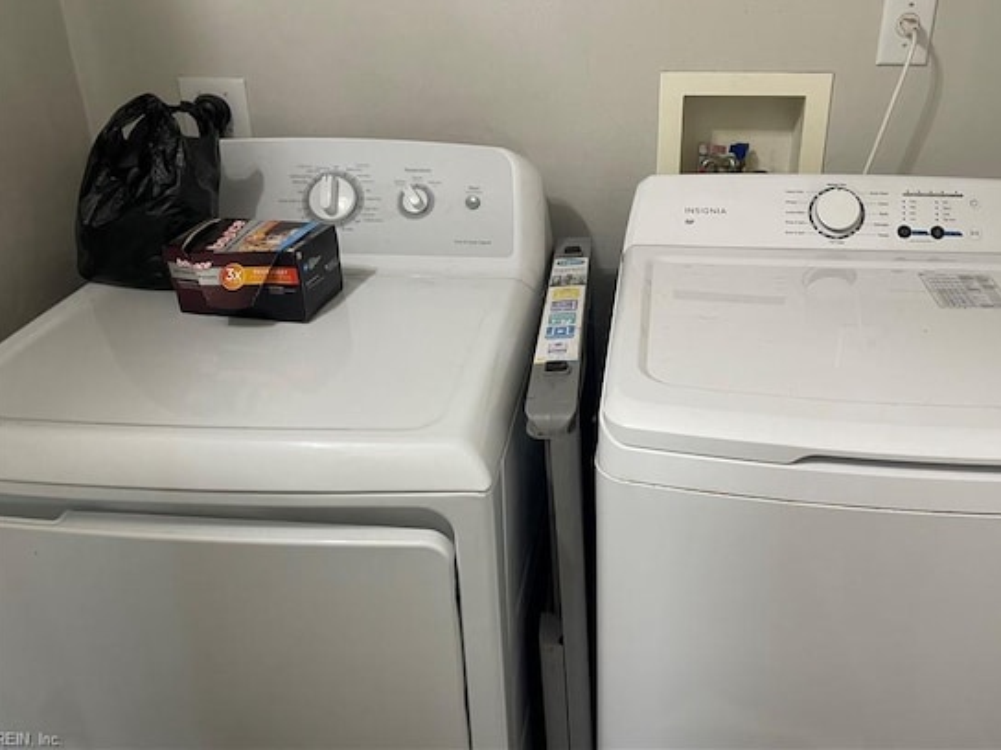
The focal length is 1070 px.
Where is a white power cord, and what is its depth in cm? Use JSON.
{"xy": [915, 35], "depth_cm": 154.1}
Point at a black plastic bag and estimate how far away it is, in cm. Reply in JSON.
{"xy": [148, 188], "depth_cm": 141.3}
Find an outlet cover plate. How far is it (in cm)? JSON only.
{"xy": [893, 13], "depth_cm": 153.3}
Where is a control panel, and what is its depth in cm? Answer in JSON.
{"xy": [843, 212], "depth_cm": 142.5}
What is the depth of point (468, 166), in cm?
146.6
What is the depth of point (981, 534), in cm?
104.6
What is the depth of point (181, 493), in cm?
110.8
